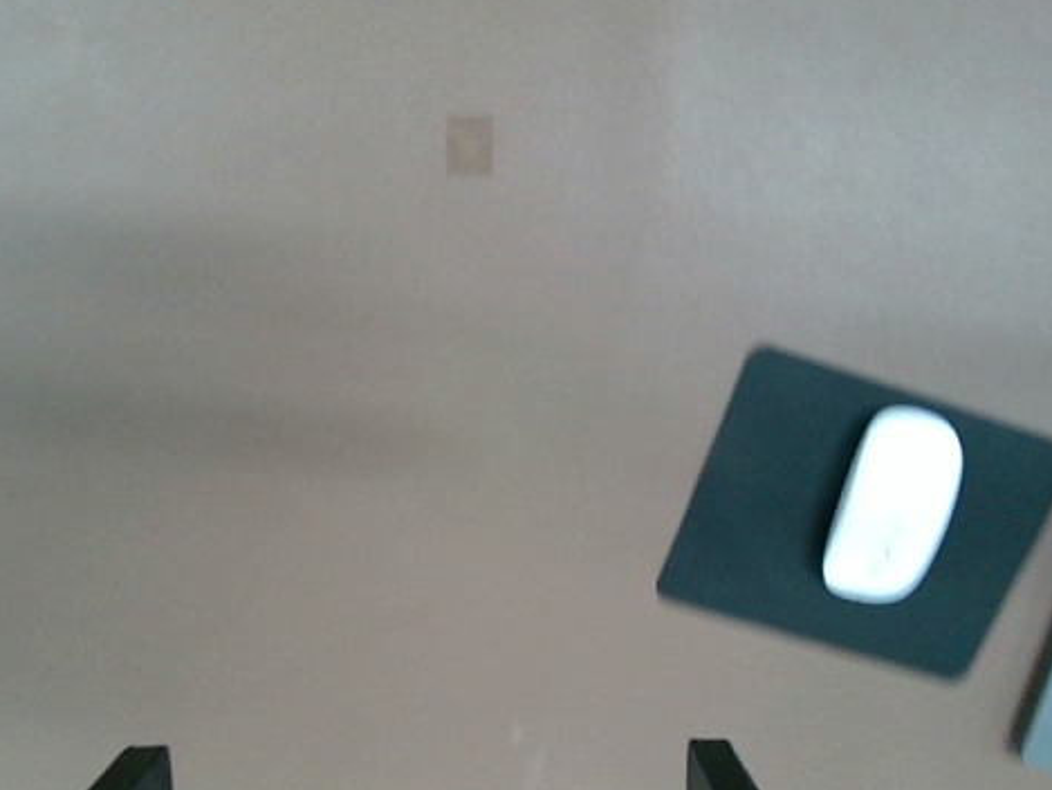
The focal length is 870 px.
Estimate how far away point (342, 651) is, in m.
0.529
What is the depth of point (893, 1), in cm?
43.1
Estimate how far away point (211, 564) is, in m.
0.512
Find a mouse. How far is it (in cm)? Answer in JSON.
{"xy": [891, 506], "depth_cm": 48.1}
